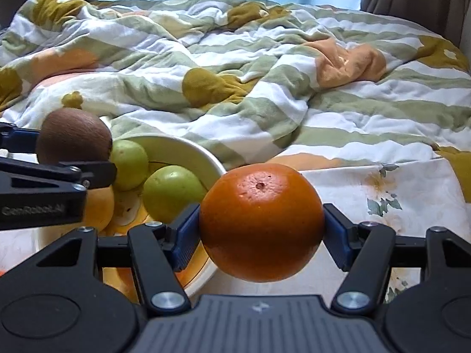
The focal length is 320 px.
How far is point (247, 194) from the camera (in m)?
0.116
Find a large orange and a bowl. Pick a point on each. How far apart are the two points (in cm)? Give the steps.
Large orange: pixel (260, 217), depth ~ 11.0 cm
Bowl: pixel (164, 150), depth ~ 31.0 cm
Difference across the image ~ 9.8 cm
Depth difference = 31.0 - 11.0 = 20.0 cm
Straight-line distance = sqrt(difference across the image**2 + depth difference**2) = sqrt(9.8**2 + 20.0**2) = 22.3 cm
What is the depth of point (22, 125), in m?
0.634
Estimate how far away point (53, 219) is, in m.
0.118
